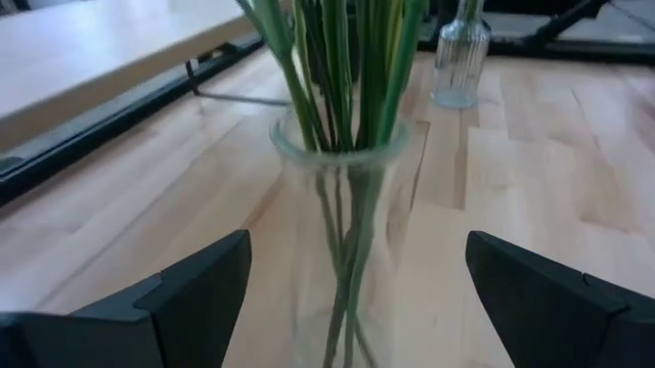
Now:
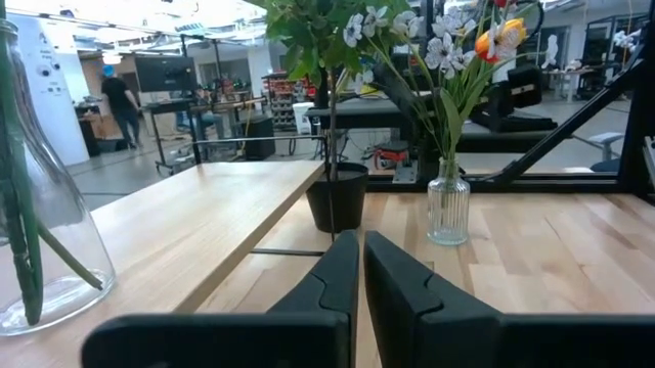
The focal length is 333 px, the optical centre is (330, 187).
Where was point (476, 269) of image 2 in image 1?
[476, 132]
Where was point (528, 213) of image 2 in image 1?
[553, 81]
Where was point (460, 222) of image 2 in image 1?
[469, 81]
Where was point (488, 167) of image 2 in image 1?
[521, 28]
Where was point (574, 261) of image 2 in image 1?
[590, 133]
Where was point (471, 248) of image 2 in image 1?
[476, 112]
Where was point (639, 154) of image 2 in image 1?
out of view
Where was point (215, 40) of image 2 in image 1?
out of view
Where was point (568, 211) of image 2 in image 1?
[602, 82]
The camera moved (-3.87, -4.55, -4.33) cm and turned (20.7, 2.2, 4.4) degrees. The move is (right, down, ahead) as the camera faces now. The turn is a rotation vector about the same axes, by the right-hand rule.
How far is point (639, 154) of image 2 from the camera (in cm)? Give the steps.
In image 1: out of view, so can't triangulate
Depth by eye ≈ 61.6 cm
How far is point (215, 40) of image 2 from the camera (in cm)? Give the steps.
In image 1: out of view, so can't triangulate
Depth by eye ≈ 360.0 cm
